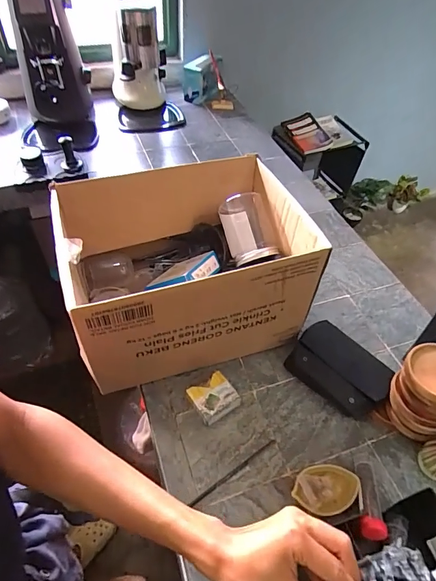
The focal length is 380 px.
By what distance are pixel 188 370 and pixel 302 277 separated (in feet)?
0.890

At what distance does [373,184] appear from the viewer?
252.5 centimetres

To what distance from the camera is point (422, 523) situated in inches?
20.37

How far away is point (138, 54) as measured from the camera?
1.317m

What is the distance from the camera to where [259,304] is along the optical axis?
0.637 m

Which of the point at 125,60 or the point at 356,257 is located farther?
the point at 125,60

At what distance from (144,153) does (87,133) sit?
0.212 m

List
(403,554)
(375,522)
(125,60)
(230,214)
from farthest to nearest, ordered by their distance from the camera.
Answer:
(125,60), (230,214), (375,522), (403,554)

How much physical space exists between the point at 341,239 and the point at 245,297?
1.775 ft

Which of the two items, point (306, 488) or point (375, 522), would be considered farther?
point (306, 488)

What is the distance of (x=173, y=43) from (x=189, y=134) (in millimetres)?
435

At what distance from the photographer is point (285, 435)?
0.658 meters

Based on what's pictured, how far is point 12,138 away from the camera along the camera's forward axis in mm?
1278

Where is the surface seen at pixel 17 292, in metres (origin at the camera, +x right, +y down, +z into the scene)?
(-0.872, 0.007, 1.666)

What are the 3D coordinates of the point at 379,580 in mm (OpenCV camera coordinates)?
(148, 267, 353)

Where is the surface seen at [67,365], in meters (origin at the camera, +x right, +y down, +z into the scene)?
(-0.670, 0.334, 1.707)

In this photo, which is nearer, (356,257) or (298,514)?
(298,514)

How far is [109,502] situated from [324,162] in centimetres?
215.2

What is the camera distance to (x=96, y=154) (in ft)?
4.907

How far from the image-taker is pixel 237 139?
1382mm

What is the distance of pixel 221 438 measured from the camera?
0.649 metres

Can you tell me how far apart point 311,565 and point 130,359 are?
0.384 m

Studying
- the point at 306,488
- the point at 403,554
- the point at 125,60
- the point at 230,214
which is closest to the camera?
the point at 403,554
